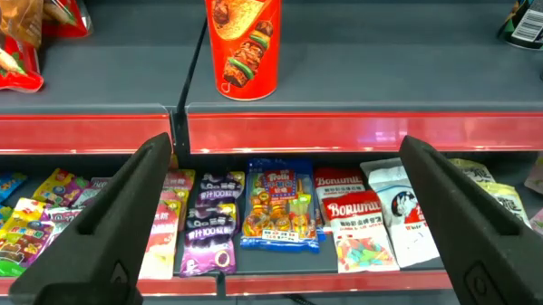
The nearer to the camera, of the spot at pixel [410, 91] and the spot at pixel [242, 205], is the spot at pixel [410, 91].
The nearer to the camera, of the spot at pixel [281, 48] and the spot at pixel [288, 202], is the spot at pixel [281, 48].
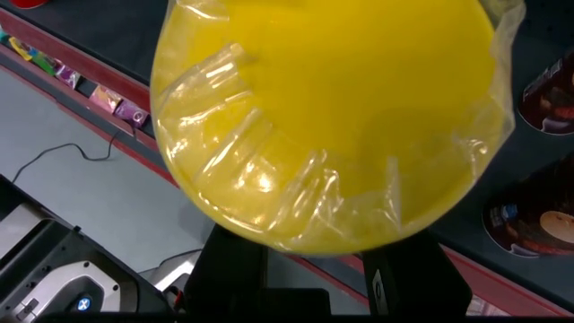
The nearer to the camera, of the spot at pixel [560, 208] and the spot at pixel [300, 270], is the spot at pixel [560, 208].
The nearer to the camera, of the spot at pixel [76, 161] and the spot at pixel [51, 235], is the spot at pixel [51, 235].
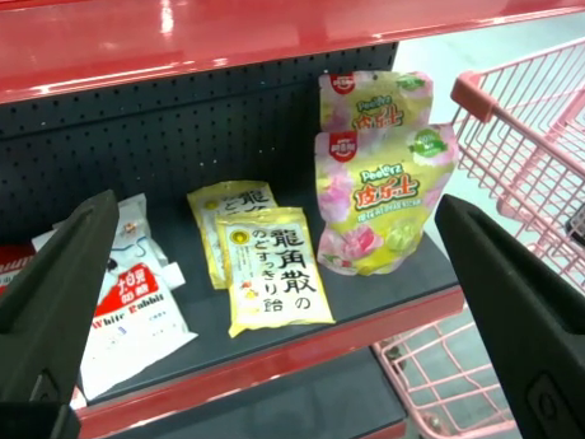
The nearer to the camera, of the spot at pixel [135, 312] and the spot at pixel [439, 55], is the spot at pixel [135, 312].
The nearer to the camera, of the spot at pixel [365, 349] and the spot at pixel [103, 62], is the spot at pixel [103, 62].
